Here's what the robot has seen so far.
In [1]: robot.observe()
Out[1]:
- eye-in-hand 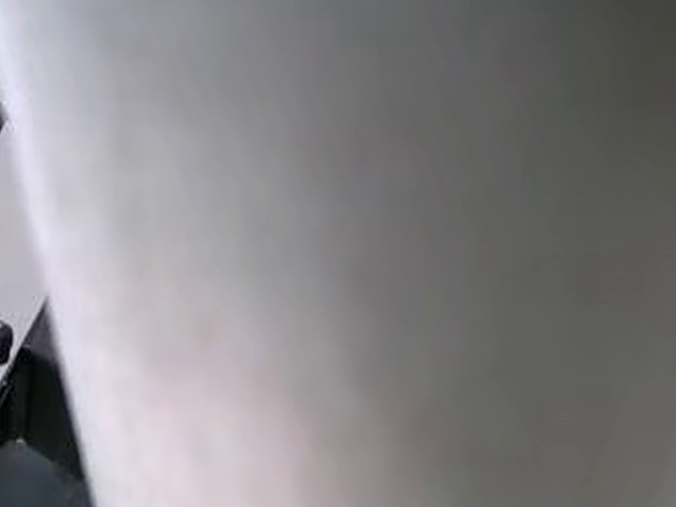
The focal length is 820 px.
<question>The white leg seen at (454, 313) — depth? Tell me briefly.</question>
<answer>Approximately 4.6 centimetres.</answer>
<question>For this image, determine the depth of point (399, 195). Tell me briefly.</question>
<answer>Around 4.4 centimetres.</answer>
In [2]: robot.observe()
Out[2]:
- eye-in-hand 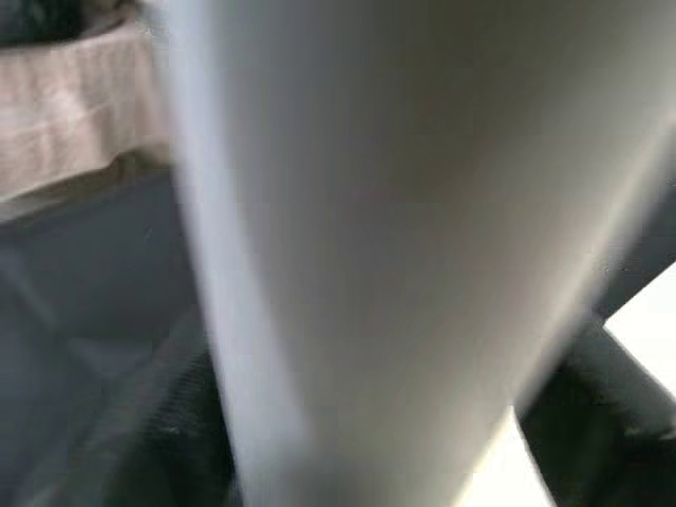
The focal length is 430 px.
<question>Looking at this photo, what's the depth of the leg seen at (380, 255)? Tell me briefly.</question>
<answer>Around 4.7 centimetres.</answer>
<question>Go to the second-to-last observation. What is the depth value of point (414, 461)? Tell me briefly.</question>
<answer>Somewhere near 5.0 centimetres.</answer>
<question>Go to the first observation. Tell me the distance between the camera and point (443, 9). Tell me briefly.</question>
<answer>Maybe 4.1 centimetres.</answer>
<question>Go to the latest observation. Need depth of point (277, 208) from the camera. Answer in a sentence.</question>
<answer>It's about 4.6 centimetres away.</answer>
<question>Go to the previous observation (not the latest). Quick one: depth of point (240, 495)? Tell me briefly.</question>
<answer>5.3 centimetres, roughly.</answer>
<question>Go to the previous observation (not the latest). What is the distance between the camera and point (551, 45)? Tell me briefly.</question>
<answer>About 4.1 centimetres.</answer>
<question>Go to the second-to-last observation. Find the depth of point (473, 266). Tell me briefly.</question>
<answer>Approximately 4.5 centimetres.</answer>
